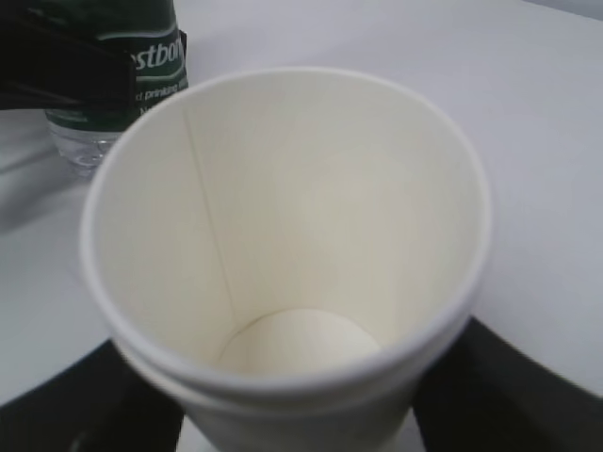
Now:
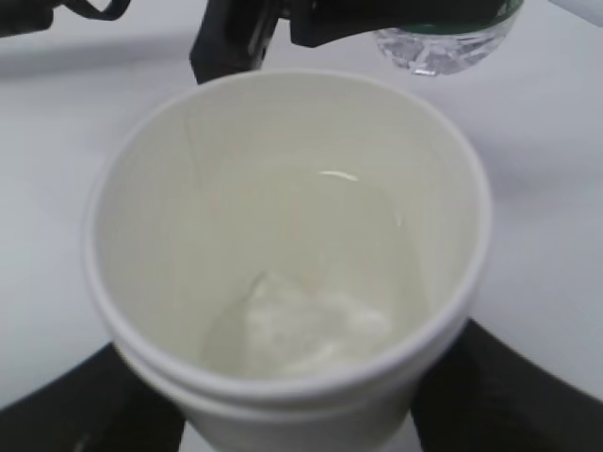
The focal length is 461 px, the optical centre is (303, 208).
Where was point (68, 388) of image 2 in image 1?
on the gripper
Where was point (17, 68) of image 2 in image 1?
out of view
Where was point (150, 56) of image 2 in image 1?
out of view
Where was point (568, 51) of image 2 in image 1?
out of view
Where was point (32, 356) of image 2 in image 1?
out of view
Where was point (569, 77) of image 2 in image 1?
out of view
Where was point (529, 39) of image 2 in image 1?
out of view
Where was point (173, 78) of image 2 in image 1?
out of view
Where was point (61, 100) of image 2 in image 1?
out of view
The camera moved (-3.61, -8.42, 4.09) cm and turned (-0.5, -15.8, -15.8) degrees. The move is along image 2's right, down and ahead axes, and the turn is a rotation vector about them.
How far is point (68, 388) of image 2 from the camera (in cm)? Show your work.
Same point in image 1: it moves with the camera, so can't triangulate
Estimated depth ≈ 7.4 cm
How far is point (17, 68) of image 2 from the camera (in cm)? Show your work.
Same point in image 1: out of view, so can't triangulate
Estimated depth ≈ 42.2 cm
